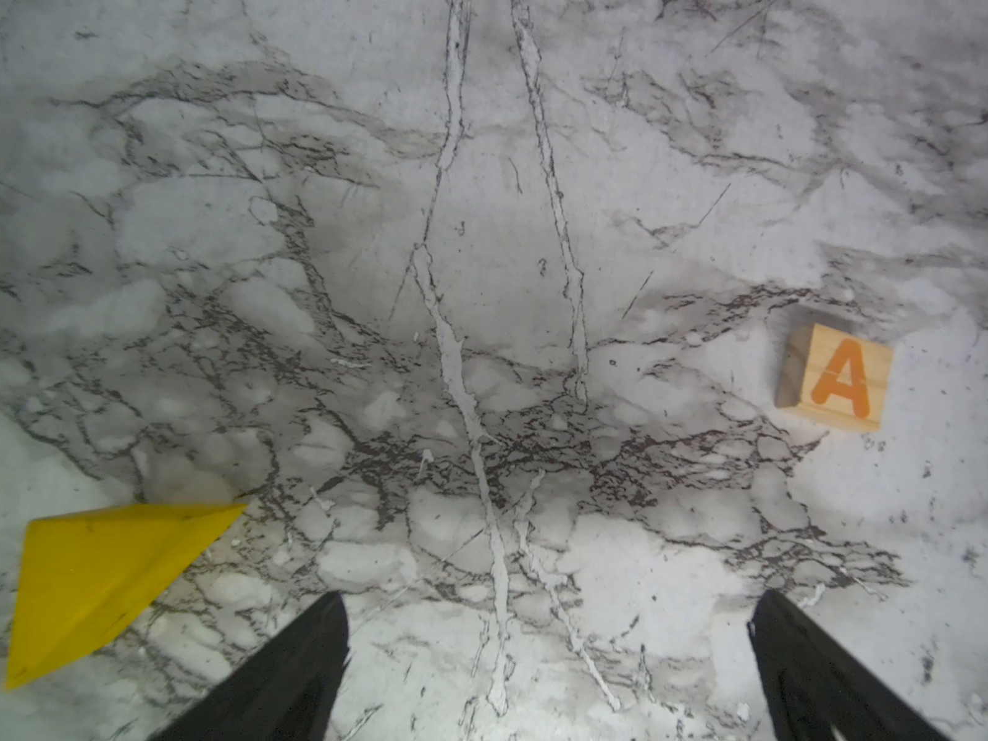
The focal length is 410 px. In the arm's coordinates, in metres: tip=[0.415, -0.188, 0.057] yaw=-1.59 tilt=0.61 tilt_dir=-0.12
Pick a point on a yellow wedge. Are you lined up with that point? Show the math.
Yellow wedge: pixel (105, 578)
Going straight down, the gripper lands at: (532, 557)
Gap right in the image ~ -0.118 m
Gap up in the image ~ 0.004 m
Image right, in the arm's axes = (cos(yaw), sin(yaw)) = (cos(-1.59), sin(-1.59)) = (-0.019, -1.000)
Image up, in the arm's axes = (-sin(yaw), cos(yaw)) = (1.000, -0.019)
Move = gap right * image right + gap up * image up = -0.118 * (-0.019, -1.000) + 0.004 * (1.000, -0.019) = (0.006, 0.118) m
New position = tip + move = (0.415, -0.188) + (0.006, 0.118) = (0.421, -0.070) m
Length of the move = sqrt(0.006**2 + 0.118**2) = 0.118 m
Lined up (within 0.02 m)? 0.118 >= 0.02, so no
